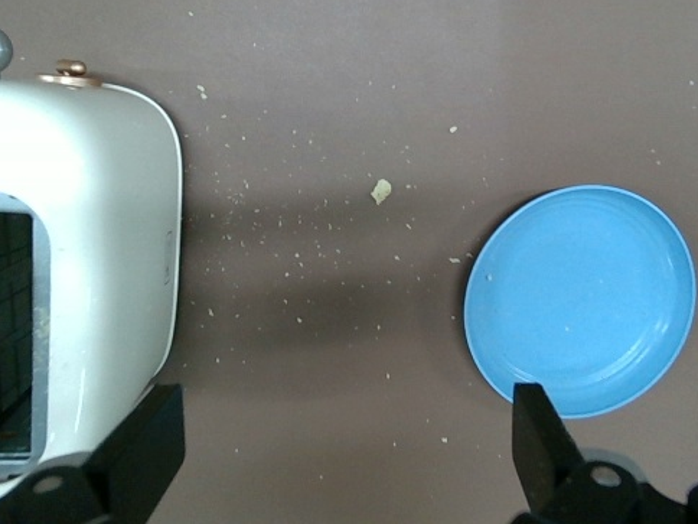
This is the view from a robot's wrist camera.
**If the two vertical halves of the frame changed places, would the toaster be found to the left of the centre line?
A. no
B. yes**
A

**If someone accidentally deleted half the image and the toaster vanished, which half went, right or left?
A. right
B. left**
B

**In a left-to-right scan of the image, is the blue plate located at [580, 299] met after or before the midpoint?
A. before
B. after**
B

